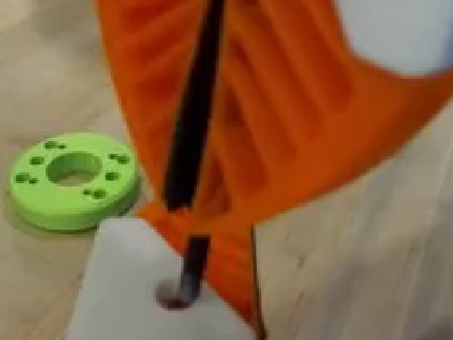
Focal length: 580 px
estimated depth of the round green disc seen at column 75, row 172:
429 millimeters.
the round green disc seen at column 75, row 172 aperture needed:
85 millimeters.
